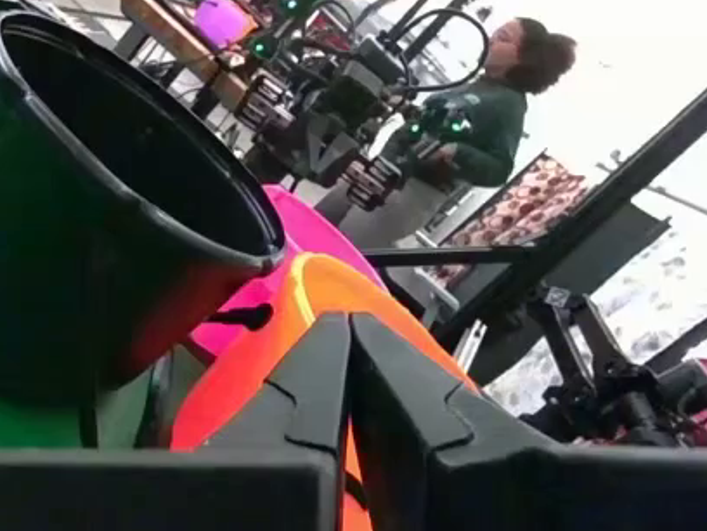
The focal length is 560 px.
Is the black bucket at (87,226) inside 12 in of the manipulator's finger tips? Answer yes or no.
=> yes
